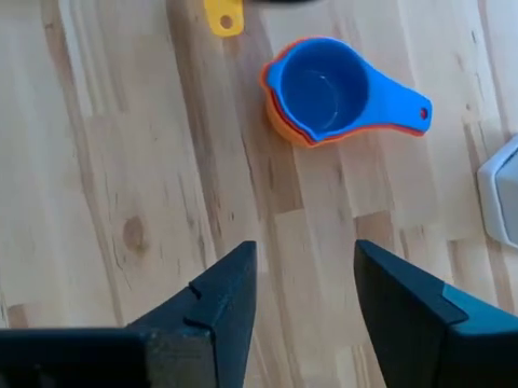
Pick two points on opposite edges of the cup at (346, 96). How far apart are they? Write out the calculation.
True span ≈ 7.2 cm
Opposite edges: (341, 42), (350, 133)
Span in pixels = √((350 − 341)² + (133 − 42)²) = 91 px
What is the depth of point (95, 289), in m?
0.299
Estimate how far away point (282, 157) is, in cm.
32.6
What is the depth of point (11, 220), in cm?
29.0
